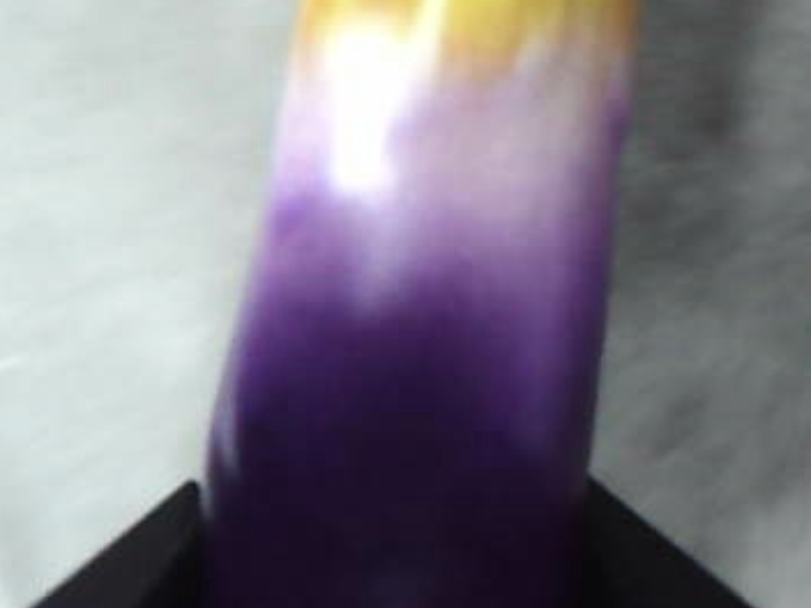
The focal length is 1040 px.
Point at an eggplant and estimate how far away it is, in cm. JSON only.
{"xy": [420, 401], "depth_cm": 8.5}
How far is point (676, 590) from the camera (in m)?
0.09
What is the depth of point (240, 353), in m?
0.09
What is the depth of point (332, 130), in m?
0.09
